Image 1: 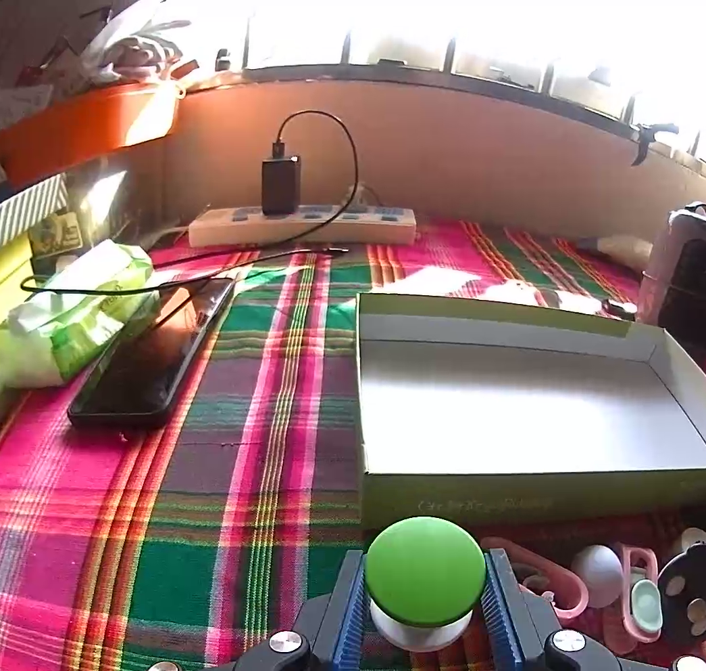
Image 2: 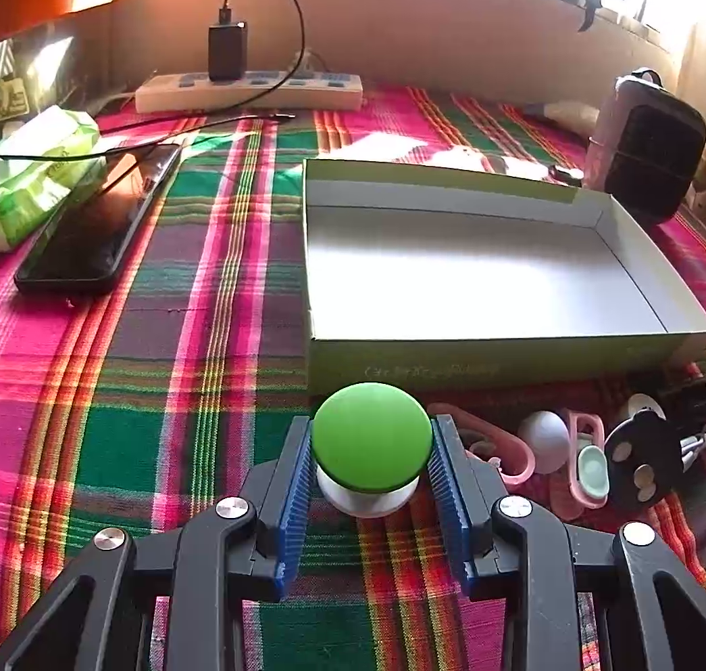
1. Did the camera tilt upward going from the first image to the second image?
No
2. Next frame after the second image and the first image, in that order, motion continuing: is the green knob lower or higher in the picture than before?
Lower
